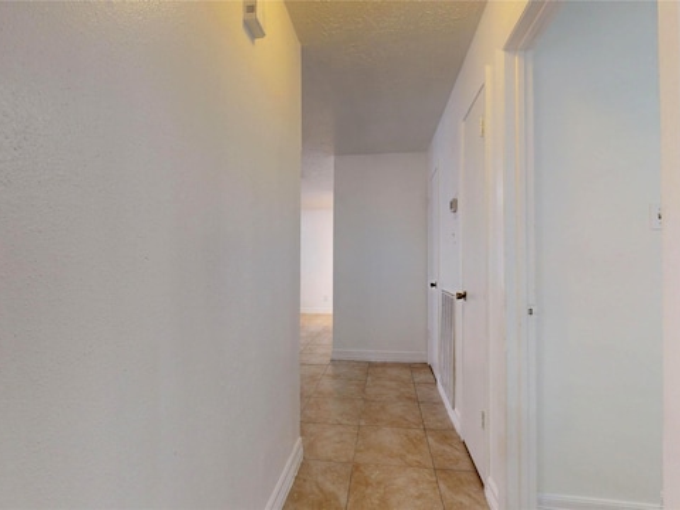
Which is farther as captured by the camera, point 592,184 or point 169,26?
point 592,184

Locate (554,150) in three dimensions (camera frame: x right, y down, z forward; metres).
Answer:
(0.92, -0.45, 1.49)

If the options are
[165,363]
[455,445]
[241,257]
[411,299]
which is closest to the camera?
[165,363]

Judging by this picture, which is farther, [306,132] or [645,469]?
[306,132]

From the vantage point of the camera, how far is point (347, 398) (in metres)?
2.74

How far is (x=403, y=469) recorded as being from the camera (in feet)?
6.00

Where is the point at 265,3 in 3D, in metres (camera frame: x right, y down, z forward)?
(-0.28, -0.96, 1.33)

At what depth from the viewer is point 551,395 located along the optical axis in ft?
4.83

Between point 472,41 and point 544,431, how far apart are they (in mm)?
1924

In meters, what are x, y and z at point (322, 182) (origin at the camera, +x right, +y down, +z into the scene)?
(-0.25, -1.04, 4.96)

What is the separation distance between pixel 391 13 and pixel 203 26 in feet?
3.64

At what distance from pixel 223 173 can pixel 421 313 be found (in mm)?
3069

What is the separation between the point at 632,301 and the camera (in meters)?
1.45

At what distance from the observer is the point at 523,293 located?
139 centimetres

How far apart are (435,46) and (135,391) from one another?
2.08 metres

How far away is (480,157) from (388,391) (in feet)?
6.63

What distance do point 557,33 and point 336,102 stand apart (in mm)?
1496

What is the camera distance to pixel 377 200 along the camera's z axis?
12.4 ft

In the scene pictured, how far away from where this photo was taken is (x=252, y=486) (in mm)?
1226

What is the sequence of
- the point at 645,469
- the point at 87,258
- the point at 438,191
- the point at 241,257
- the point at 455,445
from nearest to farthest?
the point at 87,258
the point at 241,257
the point at 645,469
the point at 455,445
the point at 438,191

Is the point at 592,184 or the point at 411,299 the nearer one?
the point at 592,184

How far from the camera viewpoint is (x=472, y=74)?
187 cm

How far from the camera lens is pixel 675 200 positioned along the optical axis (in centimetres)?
61
